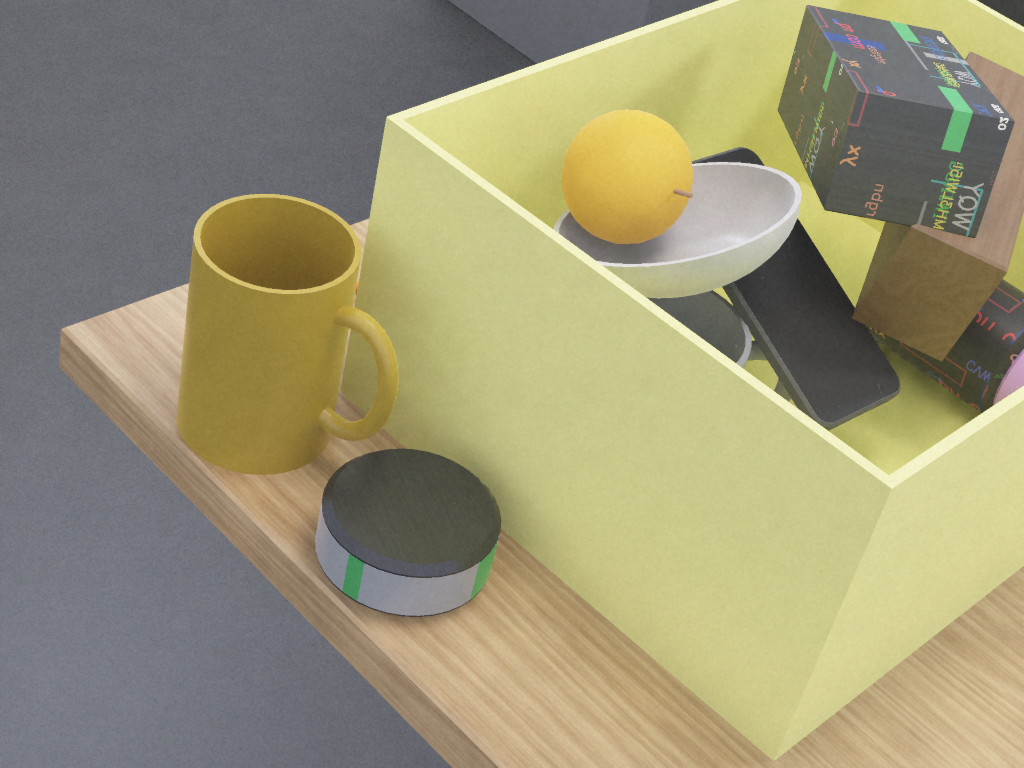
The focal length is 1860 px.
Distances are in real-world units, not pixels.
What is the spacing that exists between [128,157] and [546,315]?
1.62 m

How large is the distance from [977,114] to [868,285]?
11.5 centimetres

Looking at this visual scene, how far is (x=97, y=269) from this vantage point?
217.5 cm

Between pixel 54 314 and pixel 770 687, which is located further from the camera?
pixel 54 314

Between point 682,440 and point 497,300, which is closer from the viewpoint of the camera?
point 682,440

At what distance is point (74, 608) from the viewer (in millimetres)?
1775

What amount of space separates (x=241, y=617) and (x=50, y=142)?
2.718 ft

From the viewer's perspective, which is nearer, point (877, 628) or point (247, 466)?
point (877, 628)

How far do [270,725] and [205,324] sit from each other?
2.992ft

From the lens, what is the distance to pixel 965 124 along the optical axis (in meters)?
0.89

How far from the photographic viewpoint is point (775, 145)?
3.813 feet

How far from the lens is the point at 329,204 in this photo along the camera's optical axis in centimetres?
236.3

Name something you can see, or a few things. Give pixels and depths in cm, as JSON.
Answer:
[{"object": "mug", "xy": [274, 337], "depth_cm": 86.1}, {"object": "box", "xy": [892, 122], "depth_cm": 89.2}]

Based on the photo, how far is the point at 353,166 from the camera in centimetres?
243.9

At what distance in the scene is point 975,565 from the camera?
89.6 centimetres

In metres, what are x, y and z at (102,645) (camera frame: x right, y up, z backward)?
(-0.385, -0.246, -1.747)

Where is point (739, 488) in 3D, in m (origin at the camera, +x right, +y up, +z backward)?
(0.097, -0.044, -0.790)

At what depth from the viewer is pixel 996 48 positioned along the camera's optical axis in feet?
3.55
